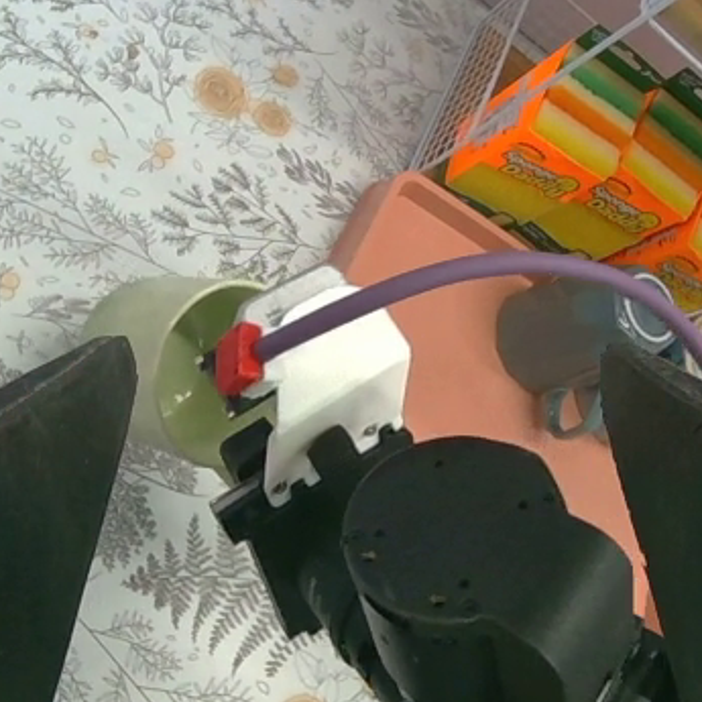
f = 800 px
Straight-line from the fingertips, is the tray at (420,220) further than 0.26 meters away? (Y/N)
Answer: Y
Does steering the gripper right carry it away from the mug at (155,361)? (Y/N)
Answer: Y
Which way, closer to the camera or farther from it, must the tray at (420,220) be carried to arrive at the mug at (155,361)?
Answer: closer
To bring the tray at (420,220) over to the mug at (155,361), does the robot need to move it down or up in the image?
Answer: down
